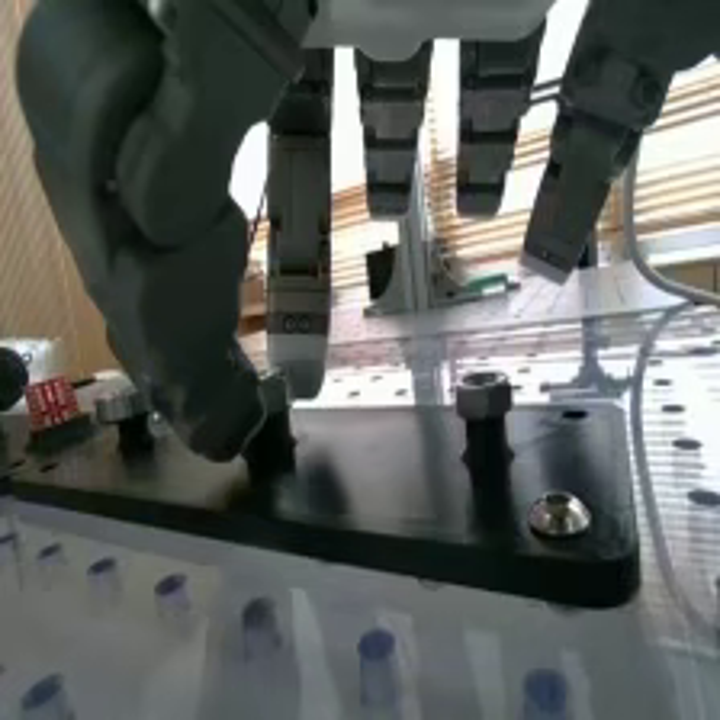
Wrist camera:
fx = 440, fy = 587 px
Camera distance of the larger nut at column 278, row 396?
It's about 129 millimetres away.

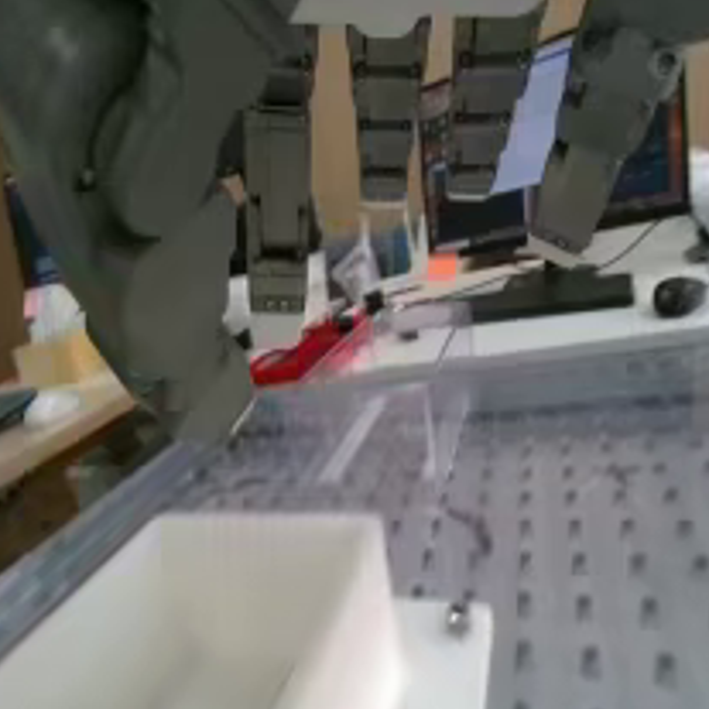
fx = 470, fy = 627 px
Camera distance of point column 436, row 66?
It's about 2480 millimetres away.

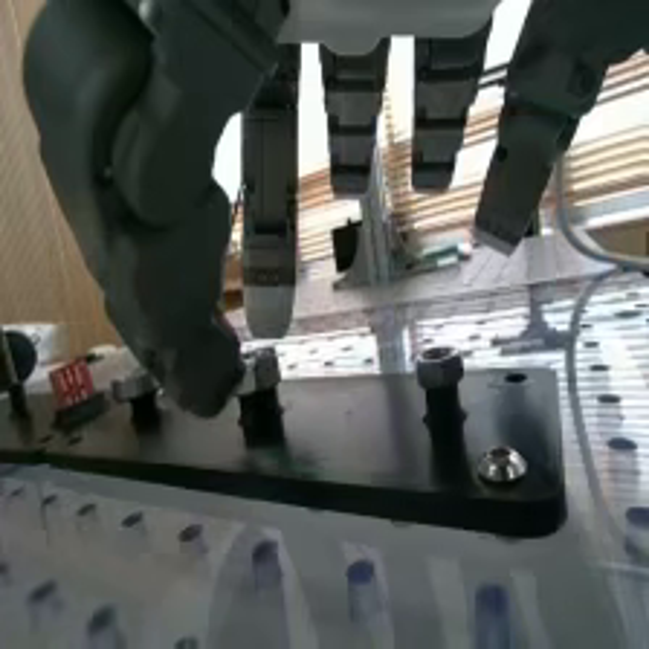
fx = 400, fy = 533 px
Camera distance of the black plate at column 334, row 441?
It's about 115 millimetres away.

